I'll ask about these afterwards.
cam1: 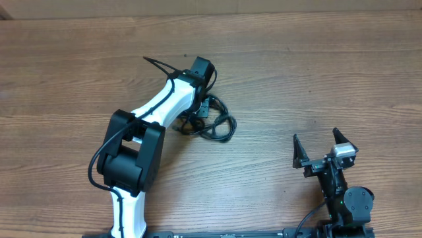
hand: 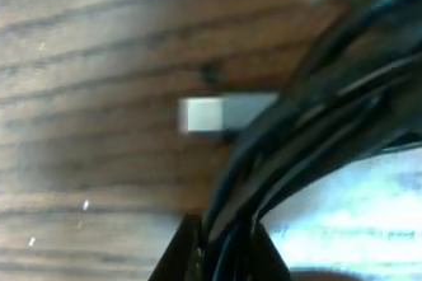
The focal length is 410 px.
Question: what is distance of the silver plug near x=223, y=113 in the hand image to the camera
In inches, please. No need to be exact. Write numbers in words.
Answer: Four inches.

